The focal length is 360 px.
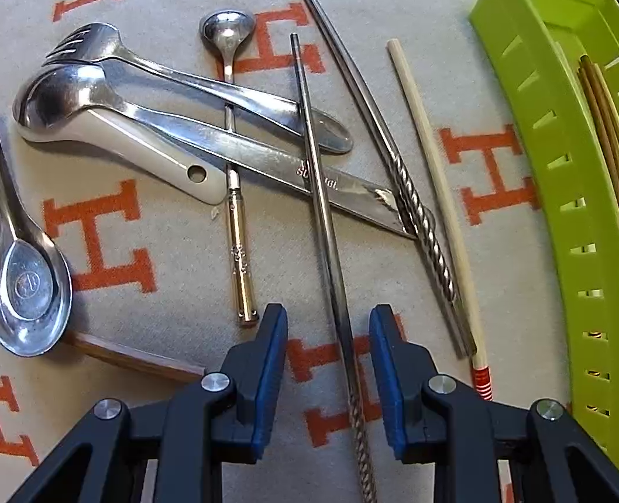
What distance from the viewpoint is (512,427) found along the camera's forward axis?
0.217 ft

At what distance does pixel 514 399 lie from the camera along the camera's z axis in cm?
13.6

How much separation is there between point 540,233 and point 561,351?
6.1 centimetres

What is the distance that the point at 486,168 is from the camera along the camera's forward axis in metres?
0.144

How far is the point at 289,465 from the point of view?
123mm

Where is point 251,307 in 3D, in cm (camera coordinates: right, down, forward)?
(-2.0, 2.0, 12.4)

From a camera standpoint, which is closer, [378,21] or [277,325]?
[277,325]

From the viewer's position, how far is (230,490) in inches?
4.68

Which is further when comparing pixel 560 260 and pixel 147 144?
pixel 560 260

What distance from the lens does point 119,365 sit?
0.118 meters

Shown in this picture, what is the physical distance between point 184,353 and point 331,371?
54 mm

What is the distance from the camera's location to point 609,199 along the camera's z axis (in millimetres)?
101

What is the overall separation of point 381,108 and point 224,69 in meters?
0.067

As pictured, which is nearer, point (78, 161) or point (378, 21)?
point (78, 161)

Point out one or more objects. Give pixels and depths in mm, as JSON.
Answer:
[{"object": "white-handled spoon", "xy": [109, 134], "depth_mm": 115}, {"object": "white chopstick", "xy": [446, 196], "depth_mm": 136}, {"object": "fork", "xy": [185, 75], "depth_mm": 126}, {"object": "metal chopstick", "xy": [325, 203], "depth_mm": 129}, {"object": "orange-and-beige cloth", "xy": [90, 385], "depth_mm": 116}, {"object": "wooden handle", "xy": [131, 358], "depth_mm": 116}]

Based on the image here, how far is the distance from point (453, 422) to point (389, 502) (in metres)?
0.094

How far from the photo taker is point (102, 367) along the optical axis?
0.118m

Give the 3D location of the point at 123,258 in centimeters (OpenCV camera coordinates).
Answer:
(-7.0, 0.3, 12.3)
